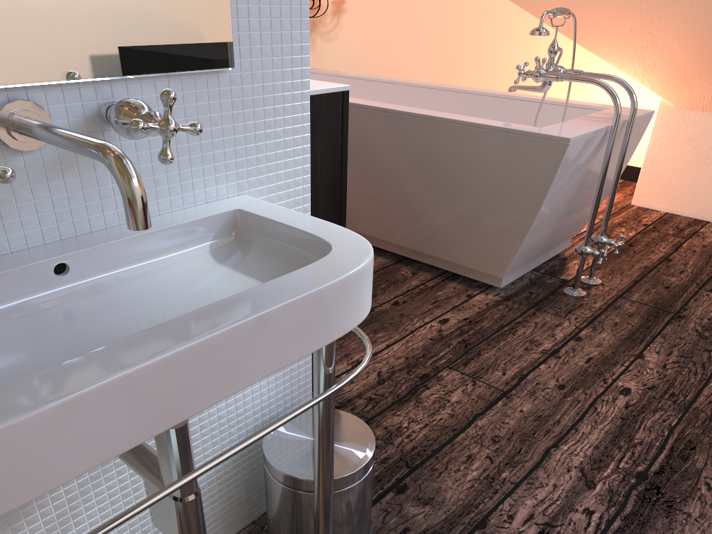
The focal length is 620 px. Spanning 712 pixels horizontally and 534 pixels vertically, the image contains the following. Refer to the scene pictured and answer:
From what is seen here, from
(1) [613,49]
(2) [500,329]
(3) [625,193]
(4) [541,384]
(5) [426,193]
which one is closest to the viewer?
(4) [541,384]

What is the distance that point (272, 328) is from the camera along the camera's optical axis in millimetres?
644

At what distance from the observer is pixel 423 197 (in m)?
2.42

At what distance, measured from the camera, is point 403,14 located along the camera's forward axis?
475cm

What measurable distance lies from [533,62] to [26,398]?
170 inches

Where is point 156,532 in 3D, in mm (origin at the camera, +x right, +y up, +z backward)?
(-373, -452, -1153)

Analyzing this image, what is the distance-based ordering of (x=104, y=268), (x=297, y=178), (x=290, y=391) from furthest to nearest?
(x=290, y=391) → (x=297, y=178) → (x=104, y=268)

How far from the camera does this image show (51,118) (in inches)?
28.3

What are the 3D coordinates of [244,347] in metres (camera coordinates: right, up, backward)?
(-0.11, -0.06, -0.62)

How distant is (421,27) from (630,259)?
109 inches

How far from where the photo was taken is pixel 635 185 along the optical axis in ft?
12.8

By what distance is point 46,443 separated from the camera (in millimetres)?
490

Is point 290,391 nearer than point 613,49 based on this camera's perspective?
Yes

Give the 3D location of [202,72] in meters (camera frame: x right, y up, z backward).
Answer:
(-0.22, 0.31, -0.87)

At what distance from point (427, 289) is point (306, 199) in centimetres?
140

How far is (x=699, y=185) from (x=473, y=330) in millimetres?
1939

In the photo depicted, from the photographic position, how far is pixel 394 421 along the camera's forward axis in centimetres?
170

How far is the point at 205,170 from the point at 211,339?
1.37ft

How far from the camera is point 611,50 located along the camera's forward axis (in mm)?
3154

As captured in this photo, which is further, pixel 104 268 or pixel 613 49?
pixel 613 49

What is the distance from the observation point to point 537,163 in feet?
6.72

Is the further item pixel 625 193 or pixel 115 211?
pixel 625 193

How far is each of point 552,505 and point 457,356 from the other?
65 cm
